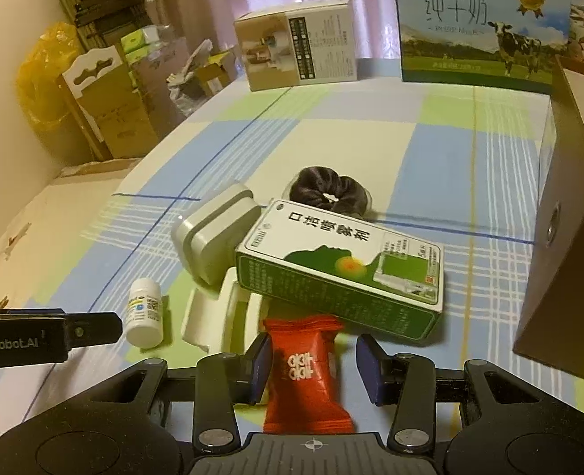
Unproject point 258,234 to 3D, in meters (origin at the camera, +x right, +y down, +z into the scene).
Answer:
(-0.019, -0.002, 0.190)

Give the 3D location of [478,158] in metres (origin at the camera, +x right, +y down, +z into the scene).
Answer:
(0.187, -0.084, 0.295)

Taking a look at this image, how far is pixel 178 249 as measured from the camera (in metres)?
0.220

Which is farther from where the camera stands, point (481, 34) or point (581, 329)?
point (481, 34)

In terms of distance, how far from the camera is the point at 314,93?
47.9 cm

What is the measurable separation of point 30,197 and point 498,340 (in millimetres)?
1759

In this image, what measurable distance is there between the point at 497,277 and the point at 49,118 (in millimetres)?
1601

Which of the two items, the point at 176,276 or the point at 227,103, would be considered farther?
the point at 227,103

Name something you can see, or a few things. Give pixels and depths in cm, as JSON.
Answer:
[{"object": "dark ruffled fabric scrunchie", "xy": [329, 187], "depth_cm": 24.5}, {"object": "red candy packet", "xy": [304, 372], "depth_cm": 15.8}, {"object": "green carton", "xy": [336, 274], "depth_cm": 17.1}, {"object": "bench", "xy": [443, 149], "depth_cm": 31.6}]

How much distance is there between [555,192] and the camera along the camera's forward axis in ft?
0.502

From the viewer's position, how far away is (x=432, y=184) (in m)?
0.279

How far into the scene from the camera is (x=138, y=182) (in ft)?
1.311

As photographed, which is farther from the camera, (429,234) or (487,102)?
(487,102)

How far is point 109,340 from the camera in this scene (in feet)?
0.521

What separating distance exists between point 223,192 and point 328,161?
14.8cm

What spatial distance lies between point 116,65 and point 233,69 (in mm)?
661

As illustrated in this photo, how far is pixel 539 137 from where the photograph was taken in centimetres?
30.5

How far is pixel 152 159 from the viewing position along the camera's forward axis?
17.33 inches
